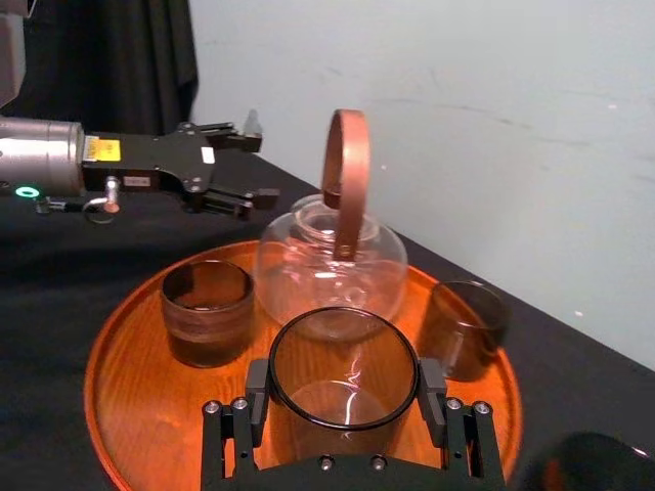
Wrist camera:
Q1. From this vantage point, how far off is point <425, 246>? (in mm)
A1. 555 mm.

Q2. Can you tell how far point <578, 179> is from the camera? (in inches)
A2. 15.5 in.

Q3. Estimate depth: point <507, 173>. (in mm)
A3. 446 mm.

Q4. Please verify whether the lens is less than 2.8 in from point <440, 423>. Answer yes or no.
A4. No.

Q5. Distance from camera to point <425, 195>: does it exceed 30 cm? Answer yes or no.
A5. Yes.

